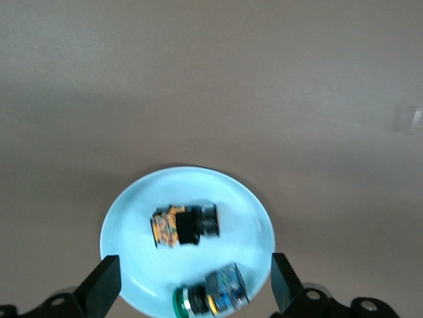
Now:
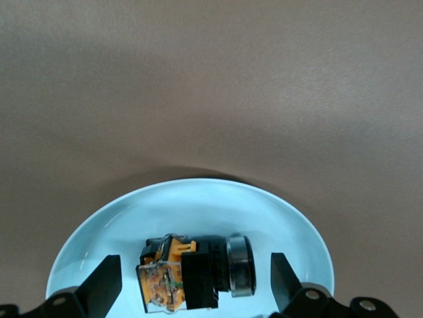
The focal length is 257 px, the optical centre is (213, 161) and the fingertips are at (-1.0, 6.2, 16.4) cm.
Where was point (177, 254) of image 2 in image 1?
[173, 213]
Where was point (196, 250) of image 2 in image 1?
[185, 210]
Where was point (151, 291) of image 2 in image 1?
[159, 233]
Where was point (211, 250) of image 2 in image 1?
[193, 211]
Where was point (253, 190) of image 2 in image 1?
[219, 175]
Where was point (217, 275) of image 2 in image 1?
[196, 224]
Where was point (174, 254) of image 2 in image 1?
[172, 212]
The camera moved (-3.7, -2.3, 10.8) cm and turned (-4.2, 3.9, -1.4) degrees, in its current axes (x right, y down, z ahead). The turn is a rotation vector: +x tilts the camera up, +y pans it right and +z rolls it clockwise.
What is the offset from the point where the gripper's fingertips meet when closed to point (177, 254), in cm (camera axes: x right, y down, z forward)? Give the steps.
Match in image 1: (173, 213)
Lens distortion: small
With the camera's turn undone = (173, 213) rotated by (4.2, -3.9, 1.4) degrees = (154, 193)
Parallax in y = 193 - 254 = -61 px
Pixels from centre = 193 - 161 = 32 px
Depth = (focal length * move down - pixels from centre * move ahead) / parallax = (257 * (-2.3) - 32 * 10.8) / (-61) = (-591.1 - 345.6) / (-61) = -936.7 / (-61) = 15.4 cm
Right of the camera = (x - centre x) * depth / focal length = (177 - 213) * 15.4 / 257 = -2.2 cm
Down from the camera = (y - centre y) * depth / focal length = (254 - 161) * 15.4 / 257 = 5.6 cm
Offset = (right, down, depth) - fingertips = (-2.2, 5.6, 15.4) - (-1.0, 6.2, 16.4) = (-1.2, -0.6, -1.0) cm
If I closed now, would that point be between the fingertips? yes
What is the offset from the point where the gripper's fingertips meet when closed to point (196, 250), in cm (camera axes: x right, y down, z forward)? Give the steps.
Match in image 1: (185, 210)
Lens distortion: small
With the camera's turn undone = (185, 210) rotated by (4.2, -3.9, 1.4) degrees = (167, 190)
Parallax in y = 190 - 250 = -60 px
Pixels from centre = 190 - 161 = 29 px
Depth = (focal length * move down - pixels from centre * move ahead) / parallax = (257 * (-2.3) - 29 * 10.8) / (-60) = (-591.1 - 313.2) / (-60) = -904.3 / (-60) = 15.1 cm
Right of the camera = (x - centre x) * depth / focal length = (196 - 213) * 15.1 / 257 = -1.0 cm
Down from the camera = (y - centre y) * depth / focal length = (250 - 161) * 15.1 / 257 = 5.2 cm
Offset = (right, down, depth) - fingertips = (-1.0, 5.2, 15.1) - (-1.0, 6.2, 16.4) = (0.0, -1.0, -1.3) cm
If I closed now, would that point be between the fingertips? maybe
